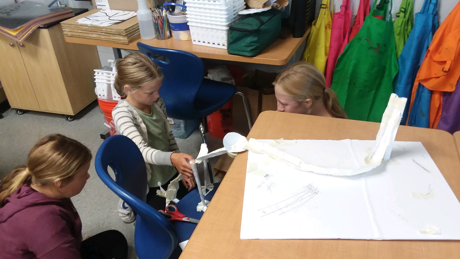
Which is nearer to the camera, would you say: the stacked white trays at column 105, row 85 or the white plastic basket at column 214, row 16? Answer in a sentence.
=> Of the stacked white trays at column 105, row 85 and the white plastic basket at column 214, row 16, nearest the camera position is the white plastic basket.
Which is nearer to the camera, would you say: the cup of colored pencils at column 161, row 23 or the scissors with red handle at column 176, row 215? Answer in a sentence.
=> Of the cup of colored pencils at column 161, row 23 and the scissors with red handle at column 176, row 215, nearest the camera position is the scissors with red handle.
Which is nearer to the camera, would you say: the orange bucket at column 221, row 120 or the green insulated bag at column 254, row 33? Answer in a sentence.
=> Of the orange bucket at column 221, row 120 and the green insulated bag at column 254, row 33, nearest the camera position is the green insulated bag.
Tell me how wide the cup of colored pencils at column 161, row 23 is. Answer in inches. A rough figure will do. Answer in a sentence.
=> The cup of colored pencils at column 161, row 23 is roughly 3 in across.
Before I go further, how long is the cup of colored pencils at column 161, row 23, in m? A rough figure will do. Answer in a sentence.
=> At full length, the cup of colored pencils at column 161, row 23 measures close to 0.17 m.
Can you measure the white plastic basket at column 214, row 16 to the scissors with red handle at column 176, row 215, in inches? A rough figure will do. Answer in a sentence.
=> A straight line from the white plastic basket at column 214, row 16 to the scissors with red handle at column 176, row 215 would be 37 in long.
